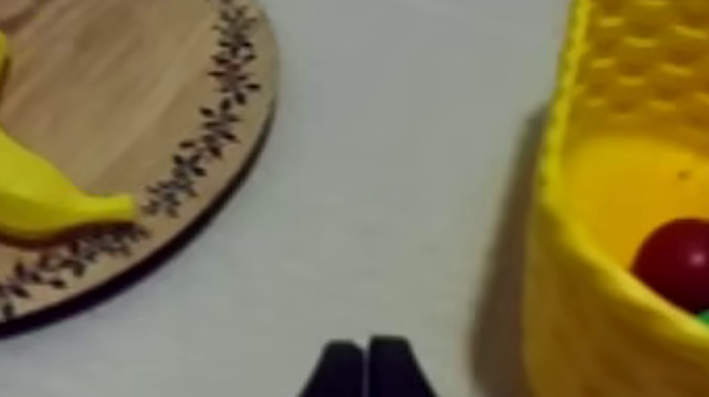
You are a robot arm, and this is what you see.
Compute the depth of the small red fruit at <684, 264> in camera coordinates.
1) 15.7cm 2) 30.0cm
2) 30.0cm

the depth at the point at <534, 368>?
1) 27.2cm 2) 8.2cm 3) 14.9cm
1) 27.2cm

I want the depth gap: how far behind the point at <542, 195> is the point at <187, 354>?
1) 4.2cm 2) 11.0cm 3) 2.6cm 4) 6.8cm
4) 6.8cm

Length of the straight line joining the small red fruit at <684, 264> and the point at <542, 195>?
1) 6.0cm 2) 11.1cm
2) 11.1cm

